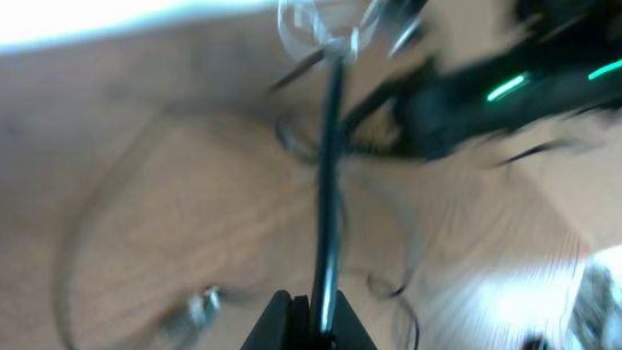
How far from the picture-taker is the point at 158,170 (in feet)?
1.416

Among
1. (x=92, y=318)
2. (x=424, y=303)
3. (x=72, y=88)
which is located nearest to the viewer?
(x=92, y=318)

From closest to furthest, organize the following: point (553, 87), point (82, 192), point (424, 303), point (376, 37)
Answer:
point (553, 87) → point (82, 192) → point (424, 303) → point (376, 37)

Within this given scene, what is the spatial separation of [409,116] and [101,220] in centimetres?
32.0

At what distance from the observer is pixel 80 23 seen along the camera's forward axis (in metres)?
0.462

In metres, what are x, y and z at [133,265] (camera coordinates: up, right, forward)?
(-0.092, -0.179, 0.371)

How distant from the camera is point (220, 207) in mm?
448

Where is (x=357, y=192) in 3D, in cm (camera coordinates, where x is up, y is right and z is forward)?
(-2.7, 7.1, 56.7)

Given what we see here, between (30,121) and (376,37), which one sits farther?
(376,37)

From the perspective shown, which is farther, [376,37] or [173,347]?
[376,37]

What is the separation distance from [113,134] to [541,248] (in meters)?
0.775

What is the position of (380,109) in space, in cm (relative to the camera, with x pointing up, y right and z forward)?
(4.9, 5.1, 27.6)

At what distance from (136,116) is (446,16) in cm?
68.4

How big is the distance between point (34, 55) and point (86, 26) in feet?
0.254

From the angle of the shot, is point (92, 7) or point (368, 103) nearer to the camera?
point (368, 103)

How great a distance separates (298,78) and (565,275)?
64.7 centimetres

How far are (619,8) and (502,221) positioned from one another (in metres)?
0.569

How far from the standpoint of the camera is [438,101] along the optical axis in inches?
9.77

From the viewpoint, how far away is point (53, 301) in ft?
1.070

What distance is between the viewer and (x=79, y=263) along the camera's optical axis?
0.350 m

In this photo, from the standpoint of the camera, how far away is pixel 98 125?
1.388 feet

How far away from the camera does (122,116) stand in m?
0.442

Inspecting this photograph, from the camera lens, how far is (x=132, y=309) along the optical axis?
0.353 metres
